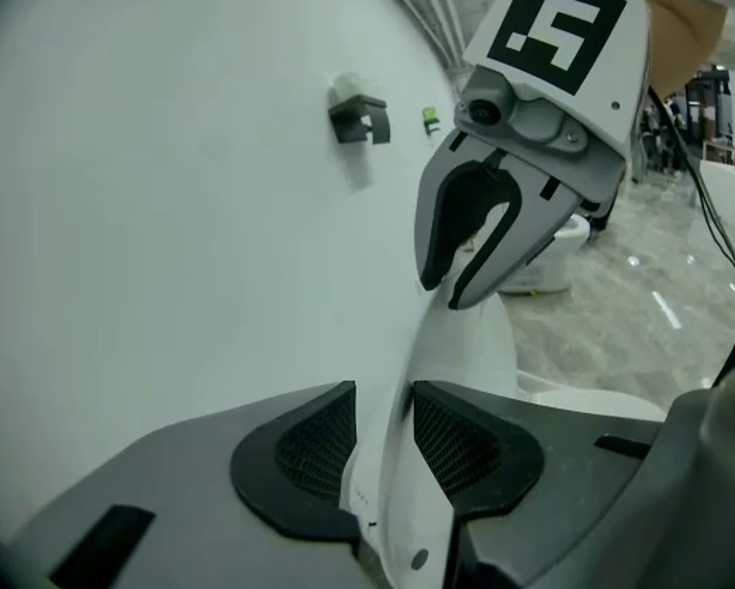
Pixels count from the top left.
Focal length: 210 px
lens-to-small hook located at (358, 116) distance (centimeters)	44.5
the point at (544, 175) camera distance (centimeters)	8.1
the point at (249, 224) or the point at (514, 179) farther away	point at (249, 224)
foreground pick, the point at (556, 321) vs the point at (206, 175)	point at (206, 175)
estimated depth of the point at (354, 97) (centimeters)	40.7
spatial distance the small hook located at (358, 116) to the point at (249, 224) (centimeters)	40.3
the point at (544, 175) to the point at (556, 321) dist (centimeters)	120.0
